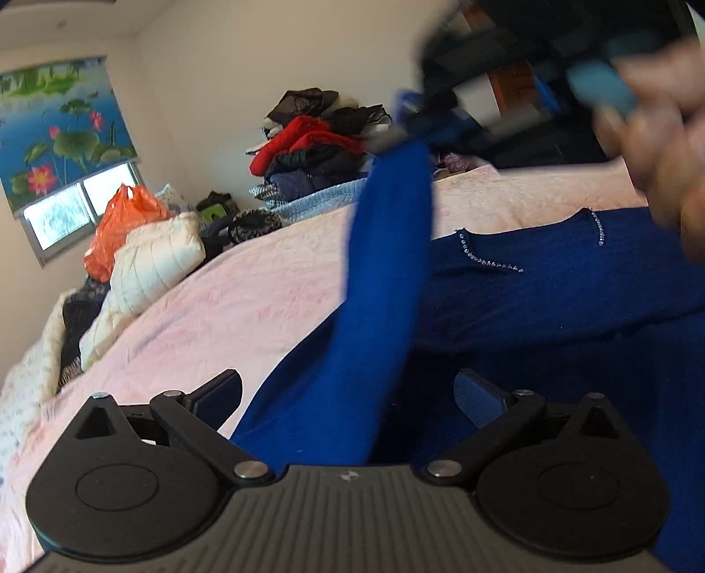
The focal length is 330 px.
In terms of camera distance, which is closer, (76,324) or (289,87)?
(76,324)

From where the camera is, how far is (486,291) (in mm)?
268

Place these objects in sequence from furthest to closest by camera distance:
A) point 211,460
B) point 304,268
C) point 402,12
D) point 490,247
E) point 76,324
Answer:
point 402,12
point 76,324
point 304,268
point 490,247
point 211,460

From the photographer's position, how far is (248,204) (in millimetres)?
2513

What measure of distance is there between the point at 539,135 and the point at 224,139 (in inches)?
103.79

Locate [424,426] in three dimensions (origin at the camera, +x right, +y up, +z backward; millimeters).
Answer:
(44, -83, -180)

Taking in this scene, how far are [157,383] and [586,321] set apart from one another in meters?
0.443

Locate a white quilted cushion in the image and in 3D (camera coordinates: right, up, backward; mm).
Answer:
[149,260], at (-487, 68, -683)

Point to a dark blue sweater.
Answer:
[550,290]

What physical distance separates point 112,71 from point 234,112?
48.95 inches

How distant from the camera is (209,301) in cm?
50.8

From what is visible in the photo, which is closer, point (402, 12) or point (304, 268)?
point (304, 268)

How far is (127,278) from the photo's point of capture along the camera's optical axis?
2.186 feet

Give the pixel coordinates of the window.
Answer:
(66, 211)

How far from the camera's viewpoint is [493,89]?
1721mm

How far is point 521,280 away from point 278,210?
88.1 cm

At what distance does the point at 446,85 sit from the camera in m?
0.107

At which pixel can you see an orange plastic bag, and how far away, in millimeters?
(118, 225), 863 millimeters

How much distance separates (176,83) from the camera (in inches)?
80.11

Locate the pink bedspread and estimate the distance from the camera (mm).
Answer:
(247, 300), 455 mm

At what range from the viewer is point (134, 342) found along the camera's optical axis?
482mm

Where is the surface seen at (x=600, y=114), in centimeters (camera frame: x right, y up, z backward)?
(11.1, 7.8, -9.8)
